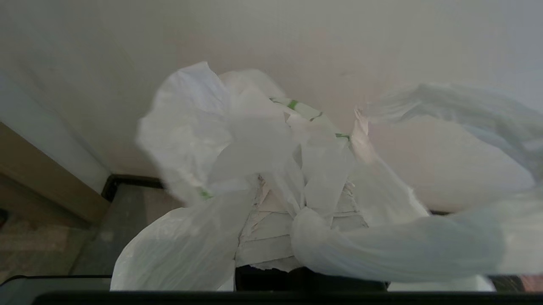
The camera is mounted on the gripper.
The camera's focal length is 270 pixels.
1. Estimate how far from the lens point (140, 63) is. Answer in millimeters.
Estimated at 435mm.
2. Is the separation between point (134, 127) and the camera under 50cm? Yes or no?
No.
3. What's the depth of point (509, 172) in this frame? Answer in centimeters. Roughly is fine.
Somewhere near 55cm.
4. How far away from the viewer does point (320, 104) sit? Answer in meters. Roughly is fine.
Somewhere near 0.46m.
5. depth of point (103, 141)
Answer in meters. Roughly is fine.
The depth is 0.66m.
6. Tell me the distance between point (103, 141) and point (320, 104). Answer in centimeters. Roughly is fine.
Estimated: 53cm.
